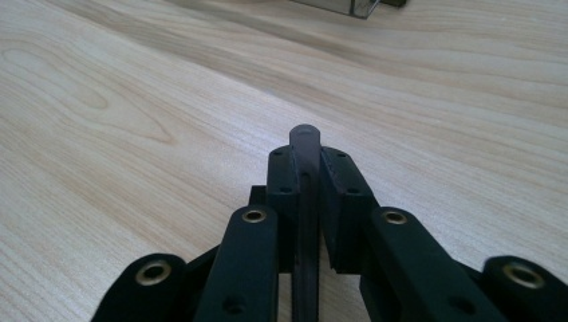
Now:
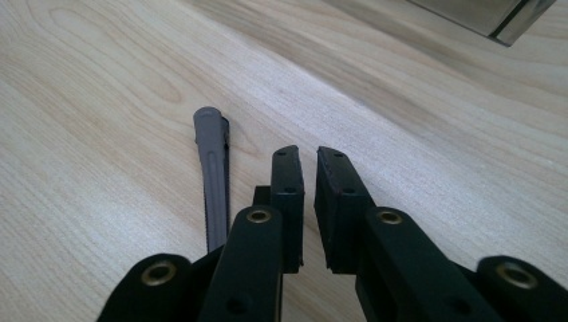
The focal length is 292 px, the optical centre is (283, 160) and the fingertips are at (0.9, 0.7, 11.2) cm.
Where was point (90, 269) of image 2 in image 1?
out of view
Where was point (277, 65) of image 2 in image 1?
[196, 71]
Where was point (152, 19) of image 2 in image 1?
[91, 49]
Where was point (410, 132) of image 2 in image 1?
[311, 109]
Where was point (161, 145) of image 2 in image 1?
[83, 144]
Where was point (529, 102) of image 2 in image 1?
[416, 78]
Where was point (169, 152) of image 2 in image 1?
[89, 148]
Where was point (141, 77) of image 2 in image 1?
[74, 92]
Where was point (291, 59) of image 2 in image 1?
[208, 66]
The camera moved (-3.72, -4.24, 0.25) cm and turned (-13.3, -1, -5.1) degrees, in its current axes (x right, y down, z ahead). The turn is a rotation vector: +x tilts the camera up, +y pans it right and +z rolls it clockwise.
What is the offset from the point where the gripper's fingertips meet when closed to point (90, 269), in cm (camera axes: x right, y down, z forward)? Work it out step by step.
In image 1: out of view, so can't triangulate
Depth by eye ≈ 11.8 cm
Right of the camera = (x − centre x) × depth / focal length = (90 − 283) × 11.8 / 292 = -7.8 cm
Down from the camera = (y − centre y) × depth / focal length = (269 − 160) × 11.8 / 292 = 4.4 cm
From the fingertips = (right, down, depth) − fingertips = (-7.8, 4.4, 11.8) − (0.9, 0.7, 11.2) = (-8.7, 3.7, 0.6) cm
Between the fingers? no
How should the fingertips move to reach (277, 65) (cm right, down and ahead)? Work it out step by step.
In image 1: (196, 71)
Lens distortion: small
Corrected for the turn = (196, 71) rotated by (13.3, 1, 5.1) degrees = (205, -18)
Parallax in y = -18 − 65 = -83 px
Pixels from centre = -18 − 160 = -178 px
Depth = (focal length × move down − pixels from centre × move ahead) / parallax = (292 × (-4.24) − (-178) × 0.25) / (-83) = (-1238.08 − (-44.5)) / (-83) = -1193.58 / (-83) = 14.4 cm
Right of the camera = (x − centre x) × depth / focal length = (277 − 283) × 14.4 / 292 = -0.3 cm
Down from the camera = (y − centre y) × depth / focal length = (65 − 160) × 14.4 / 292 = -4.7 cm
From the fingertips = (right, down, depth) − fingertips = (-0.3, -4.7, 14.4) − (0.9, 0.7, 11.2) = (-1.2, -5.4, 3.2) cm
Between the fingers? no
